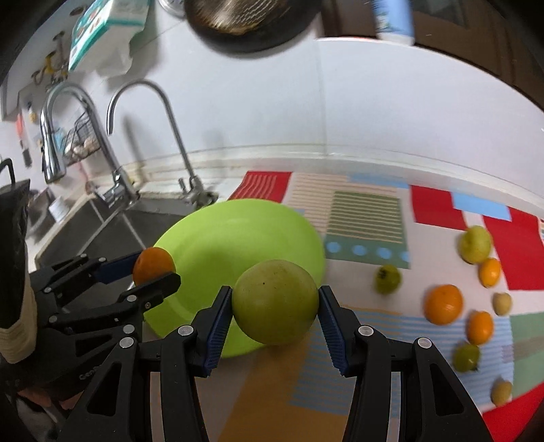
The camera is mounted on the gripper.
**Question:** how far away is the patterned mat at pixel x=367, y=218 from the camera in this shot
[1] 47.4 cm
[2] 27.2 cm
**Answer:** [2] 27.2 cm

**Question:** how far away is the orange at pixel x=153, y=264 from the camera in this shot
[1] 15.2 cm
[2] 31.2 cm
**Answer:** [1] 15.2 cm

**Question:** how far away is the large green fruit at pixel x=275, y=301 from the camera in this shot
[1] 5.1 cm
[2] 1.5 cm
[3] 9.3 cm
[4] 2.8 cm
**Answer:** [3] 9.3 cm

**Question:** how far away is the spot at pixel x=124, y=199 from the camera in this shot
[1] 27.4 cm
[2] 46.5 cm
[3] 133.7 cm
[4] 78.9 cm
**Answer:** [2] 46.5 cm

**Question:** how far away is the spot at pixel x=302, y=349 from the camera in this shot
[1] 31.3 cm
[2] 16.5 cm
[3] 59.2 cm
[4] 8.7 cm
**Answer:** [2] 16.5 cm

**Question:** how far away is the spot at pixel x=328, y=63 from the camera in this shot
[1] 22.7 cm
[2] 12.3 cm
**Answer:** [1] 22.7 cm

